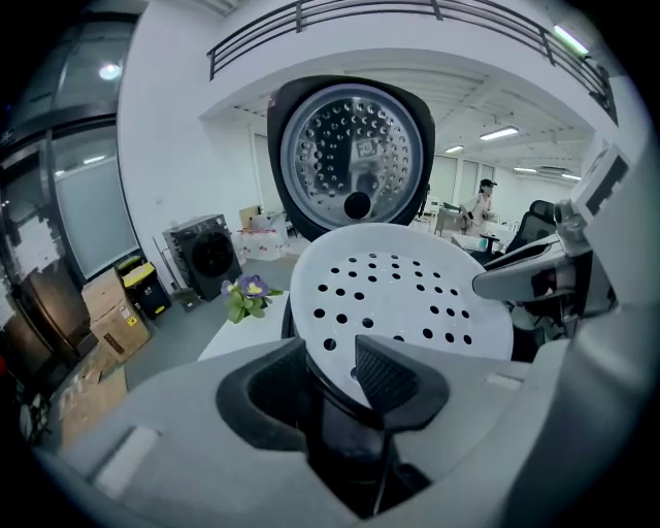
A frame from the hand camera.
> I want the one farther from the camera, the spot at pixel column 454, row 194 or the spot at pixel column 410, row 263.
The spot at pixel column 454, row 194 is the more distant one.
> Need depth of the spot at pixel column 242, row 194 from the camera.
2.59 metres or so.
> Is it the spot at pixel column 319, row 211 or the spot at pixel column 271, row 239 that's closer to the camera?
The spot at pixel column 319, row 211 sits closer.
> depth from camera for the spot at pixel column 243, row 293
Its depth is about 0.28 metres.
> In the actual world, the spot at pixel column 410, row 263 is how far from the spot at pixel column 271, row 239?
Around 2.33 metres.
> How far does the spot at pixel column 222, row 193 lie from the point of view of this shot?
The camera is 2.16 metres from the spot at pixel column 222, row 193.
> how far away is the spot at pixel column 222, row 193 from the spot at pixel column 319, row 211
They're about 2.79 metres apart.
